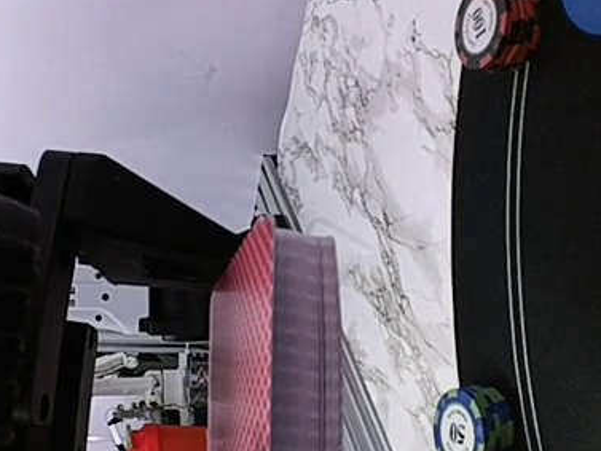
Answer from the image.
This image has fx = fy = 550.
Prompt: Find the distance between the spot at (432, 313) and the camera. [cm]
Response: around 28.4cm

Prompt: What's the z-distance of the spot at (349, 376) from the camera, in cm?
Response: around 39.0cm

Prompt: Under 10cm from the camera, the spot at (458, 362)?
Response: no

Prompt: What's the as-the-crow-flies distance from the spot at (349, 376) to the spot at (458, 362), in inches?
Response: around 5.9in

